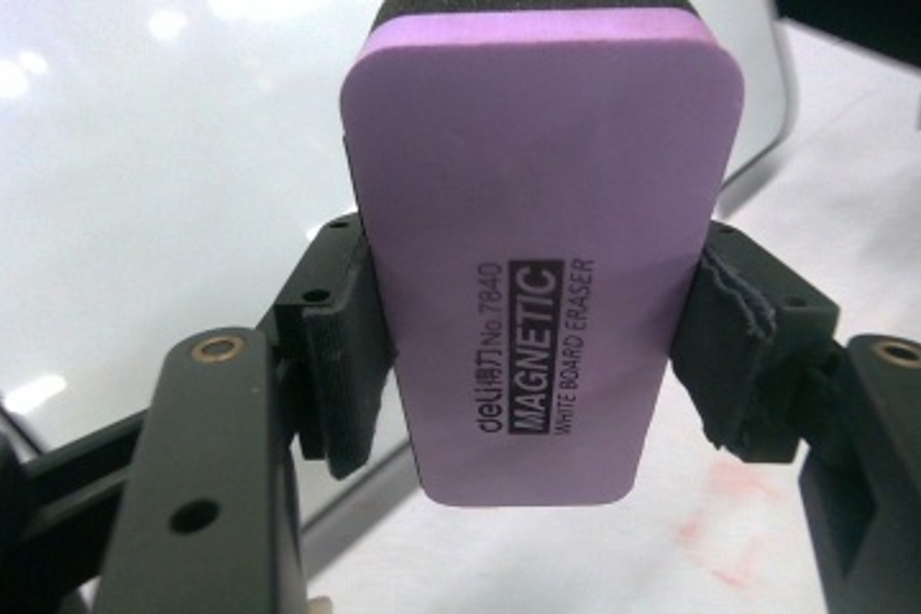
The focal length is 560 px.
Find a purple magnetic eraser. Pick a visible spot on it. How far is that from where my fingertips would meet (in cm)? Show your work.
Where the fingertips would meet: pixel (516, 283), depth ≈ 10.8 cm
Purple magnetic eraser: pixel (541, 121), depth ≈ 7.9 cm
Ahead = object depth - fingertip depth = 7.9 - 10.8 = -2.9 cm
Right of the fingertips ≈ 0.2 cm
Down from the fingertips ≈ -2.2 cm
Straight-line distance = sqrt(ahead^2 + right^2 + down^2) = sqrt((-2.9)^2 + 0.2^2 + (-2.2)^2) = 3.6 cm
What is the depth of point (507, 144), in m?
0.081
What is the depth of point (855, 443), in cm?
6.7
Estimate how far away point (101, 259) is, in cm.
15.4
